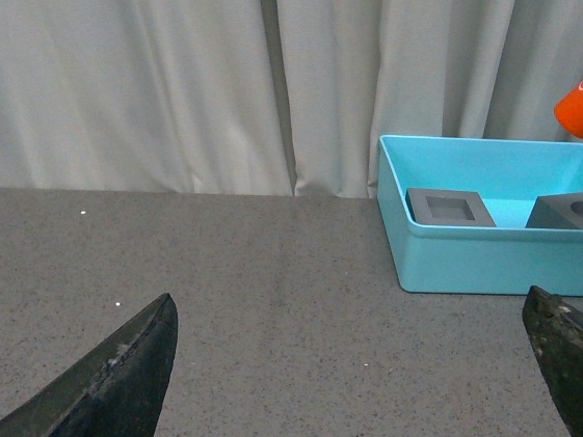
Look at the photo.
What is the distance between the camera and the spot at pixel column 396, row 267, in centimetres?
50.7

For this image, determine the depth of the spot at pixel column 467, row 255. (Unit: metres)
0.443

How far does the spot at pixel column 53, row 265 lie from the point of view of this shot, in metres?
0.526

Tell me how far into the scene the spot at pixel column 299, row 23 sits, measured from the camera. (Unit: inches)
20.1

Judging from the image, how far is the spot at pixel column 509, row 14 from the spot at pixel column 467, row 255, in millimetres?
321

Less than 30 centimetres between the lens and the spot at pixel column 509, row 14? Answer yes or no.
No

